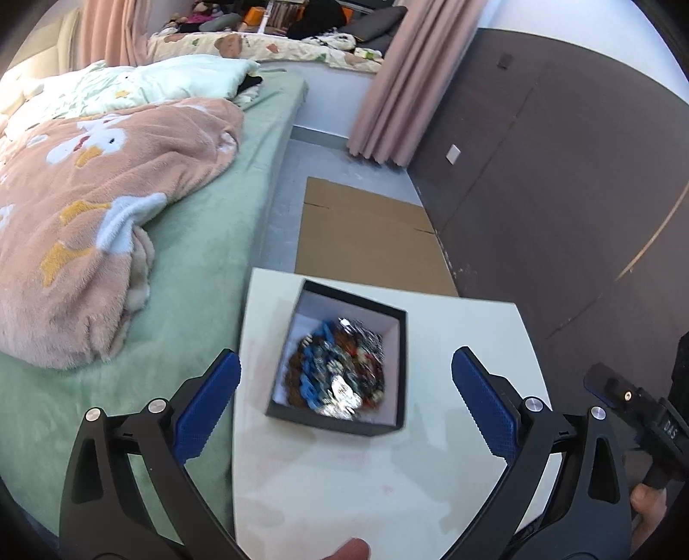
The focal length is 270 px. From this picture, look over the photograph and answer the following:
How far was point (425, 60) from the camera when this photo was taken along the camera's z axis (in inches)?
40.57

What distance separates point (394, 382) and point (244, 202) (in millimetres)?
333

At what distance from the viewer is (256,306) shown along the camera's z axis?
27.0 cm

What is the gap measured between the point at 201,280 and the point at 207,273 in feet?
0.04

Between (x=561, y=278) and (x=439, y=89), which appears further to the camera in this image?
(x=439, y=89)

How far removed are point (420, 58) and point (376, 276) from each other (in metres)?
1.22

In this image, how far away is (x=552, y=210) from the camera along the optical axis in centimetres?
64.9

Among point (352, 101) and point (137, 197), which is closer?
point (137, 197)

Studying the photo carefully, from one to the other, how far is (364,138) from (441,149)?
1.507ft

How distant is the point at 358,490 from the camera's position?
0.18 metres

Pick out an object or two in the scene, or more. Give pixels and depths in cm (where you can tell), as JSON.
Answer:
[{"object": "pink blanket", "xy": [86, 206]}, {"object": "white table", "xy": [344, 482], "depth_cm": 18.3}, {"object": "green sheet", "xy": [189, 258], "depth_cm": 27.8}, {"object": "dark wall panel", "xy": [560, 172], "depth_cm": 61.0}, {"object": "black square box", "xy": [394, 370], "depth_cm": 23.2}]

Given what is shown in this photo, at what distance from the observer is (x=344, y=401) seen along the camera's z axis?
20.0cm

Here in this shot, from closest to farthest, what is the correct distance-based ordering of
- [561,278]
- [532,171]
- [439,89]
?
[561,278] < [532,171] < [439,89]

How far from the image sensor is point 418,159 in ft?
5.22

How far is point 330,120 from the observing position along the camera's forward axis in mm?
1479

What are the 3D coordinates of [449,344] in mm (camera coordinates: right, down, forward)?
(138, 89, 321)

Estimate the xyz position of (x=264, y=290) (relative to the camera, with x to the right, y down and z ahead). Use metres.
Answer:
(-0.089, 0.015, 0.286)

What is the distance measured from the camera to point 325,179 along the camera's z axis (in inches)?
52.51
